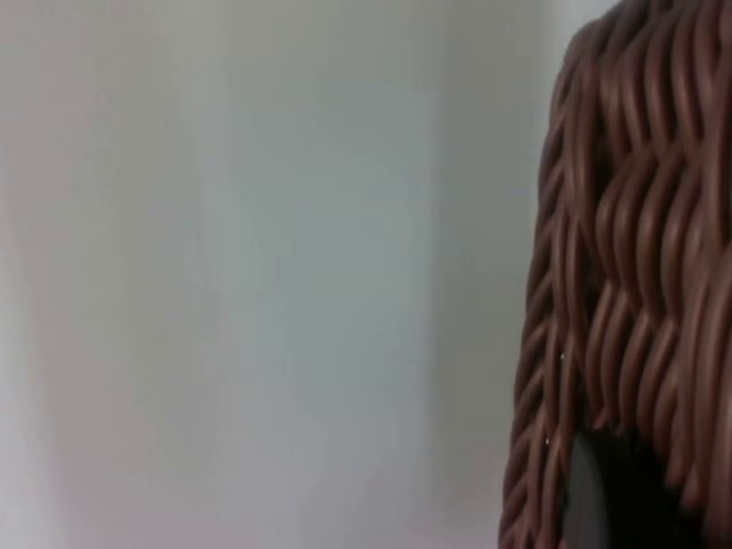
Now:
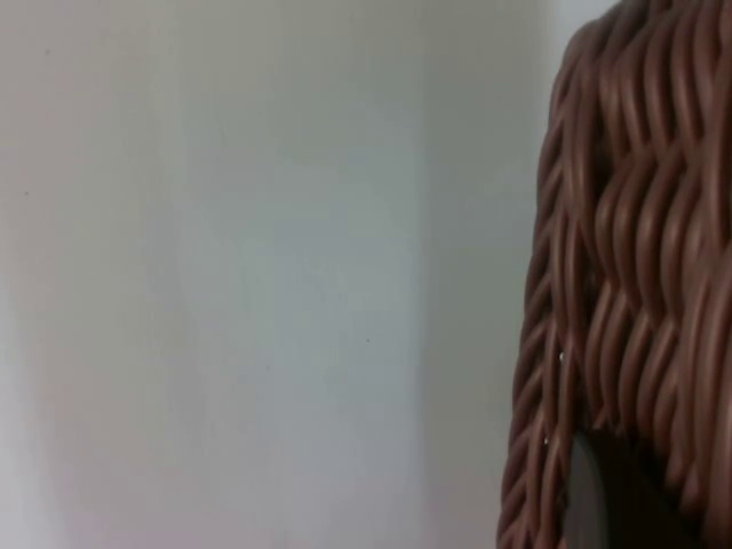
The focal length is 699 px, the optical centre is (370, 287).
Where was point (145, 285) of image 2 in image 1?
[173, 280]
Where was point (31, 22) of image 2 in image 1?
[76, 35]
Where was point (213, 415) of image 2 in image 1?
[231, 403]
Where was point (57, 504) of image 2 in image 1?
[85, 480]
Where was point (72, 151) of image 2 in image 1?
[110, 155]
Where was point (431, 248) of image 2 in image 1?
[441, 253]
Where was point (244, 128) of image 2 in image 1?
[269, 136]
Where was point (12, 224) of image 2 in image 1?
[53, 221]
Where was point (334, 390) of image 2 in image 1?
[345, 384]
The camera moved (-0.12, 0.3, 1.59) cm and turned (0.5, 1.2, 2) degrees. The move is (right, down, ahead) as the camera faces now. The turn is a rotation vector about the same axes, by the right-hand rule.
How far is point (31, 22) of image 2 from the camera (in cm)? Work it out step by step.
In image 1: (76, 35)
Lens distortion: small
Corrected for the turn = (76, 35) rotated by (-0.5, -1.2, -2) degrees = (51, 50)
Disparity in y = 50 − 22 = 28 px
Pixels from centre = 50 − 287 = -237 px
Depth = (focal length × move down − pixels from centre × move ahead) ÷ disparity = (699 × 0.3 − (-237) × 1.59) ÷ 28 = (209.7 − (-376.83)) ÷ 28 = 586.53 ÷ 28 = 20.9 cm
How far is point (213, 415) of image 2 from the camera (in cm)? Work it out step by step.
In image 1: (231, 403)
Lens distortion: small
Corrected for the turn = (231, 403) rotated by (-0.5, -1.2, -2) degrees = (220, 415)
Disparity in x = 220 − 213 = 7 px, too small to triangulate
Estimated depth ≈ 25.6 cm
